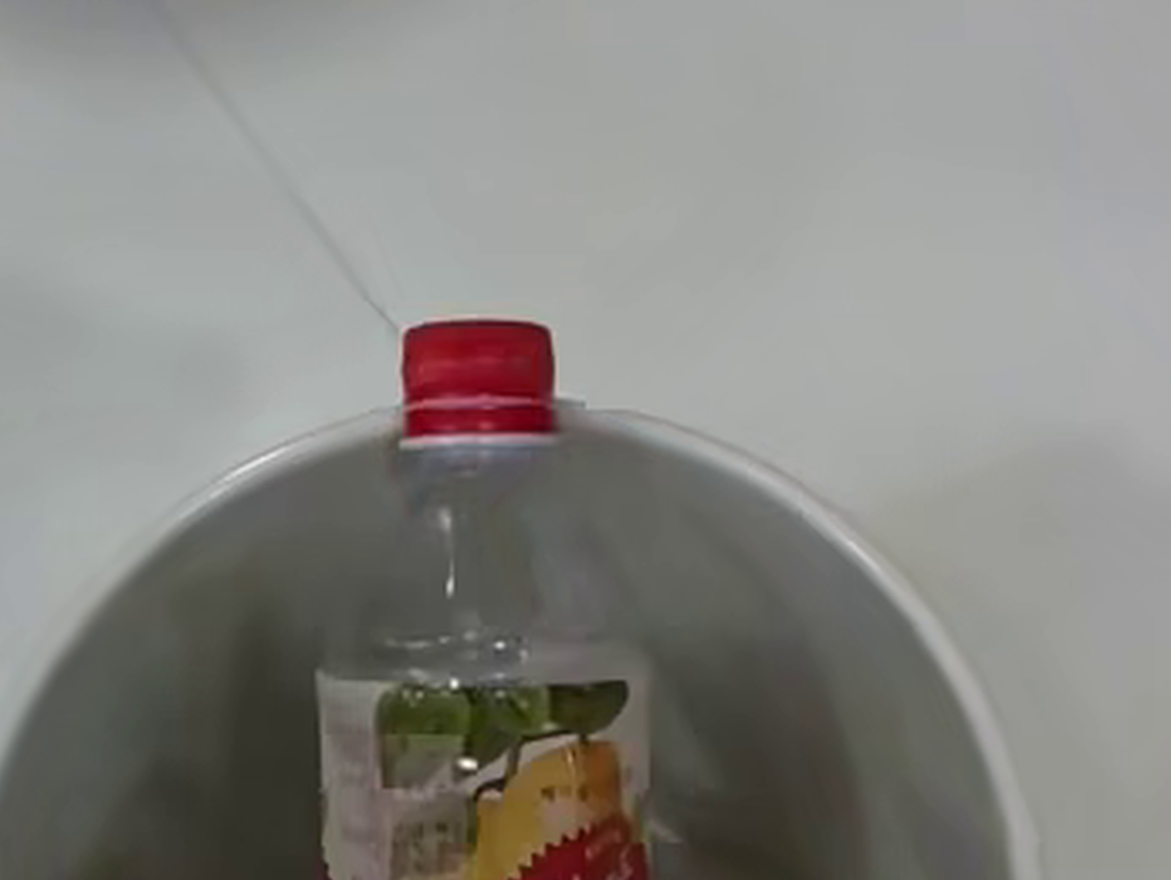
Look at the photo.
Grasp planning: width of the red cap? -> 2.9 centimeters.
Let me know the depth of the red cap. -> 25.7 centimeters.
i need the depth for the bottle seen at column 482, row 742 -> 24.4 centimeters.
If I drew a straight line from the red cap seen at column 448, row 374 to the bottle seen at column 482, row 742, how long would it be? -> 7.2 centimeters.
